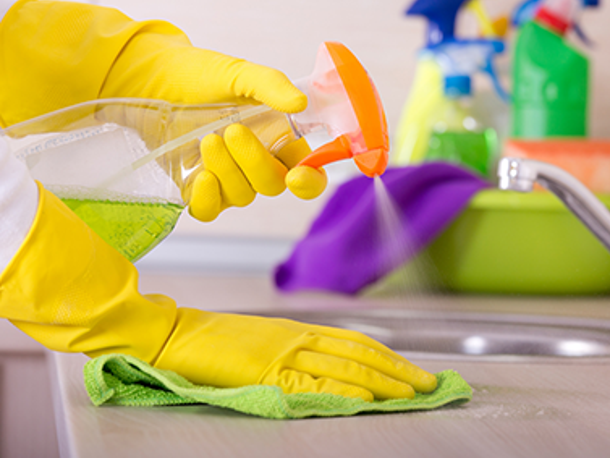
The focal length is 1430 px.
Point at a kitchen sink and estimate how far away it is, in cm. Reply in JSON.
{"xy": [521, 339], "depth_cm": 133.5}
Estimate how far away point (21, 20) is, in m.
1.09
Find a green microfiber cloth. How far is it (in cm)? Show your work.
Location: (243, 400)
Edges: (84, 384), (466, 400)
Apparent size = sqrt((466 - 84)**2 + (400 - 384)**2) = 382 px
Actual size ~ 26.4 cm
Depth = focal length * actual size / apparent size = 1430 * 26.4 / 382 = 98.8 cm
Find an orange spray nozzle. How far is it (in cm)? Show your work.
Location: (351, 115)
Edges: (337, 42), (364, 173)
Apparent size = sqrt((364 - 337)**2 + (173 - 42)**2) = 134 px
Actual size ~ 9.1 cm
Depth = focal length * actual size / apparent size = 1430 * 9.1 / 134 = 97.1 cm
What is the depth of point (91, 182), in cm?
103.5
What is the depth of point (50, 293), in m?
0.96
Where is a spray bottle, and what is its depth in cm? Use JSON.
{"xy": [450, 81], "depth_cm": 156.6}
